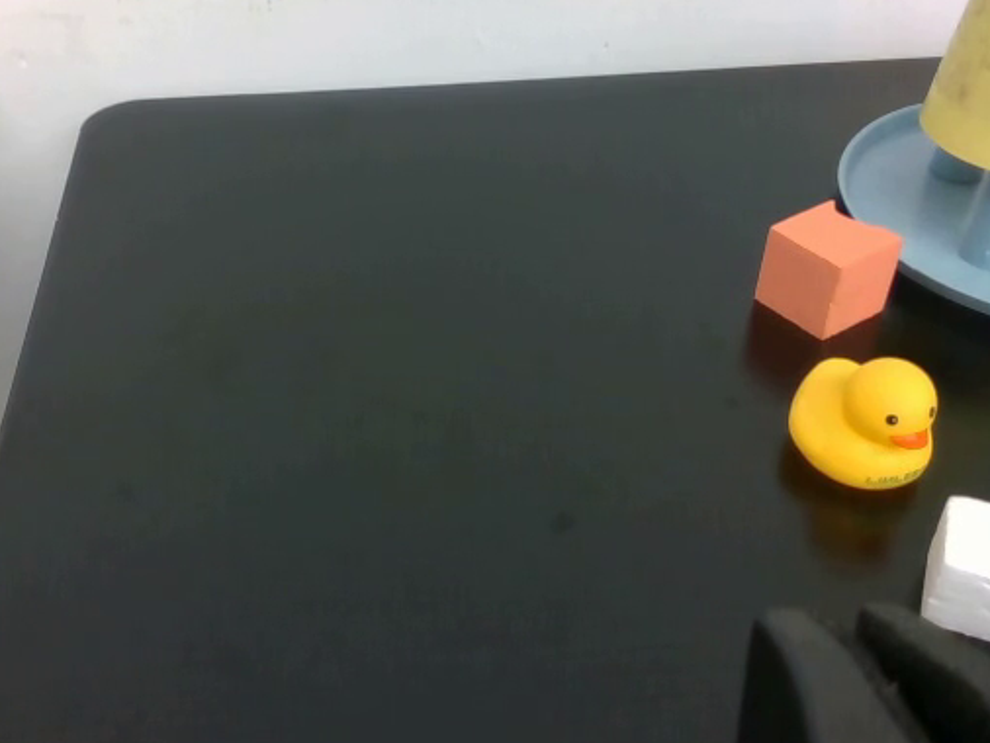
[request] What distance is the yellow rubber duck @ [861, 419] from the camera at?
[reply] 0.427 metres
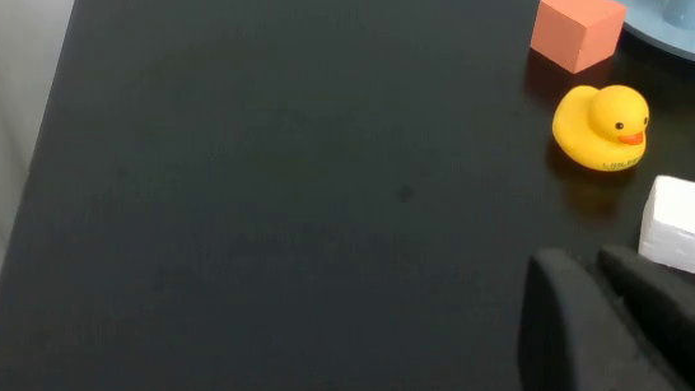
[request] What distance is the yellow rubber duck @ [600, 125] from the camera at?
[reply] 0.427 metres
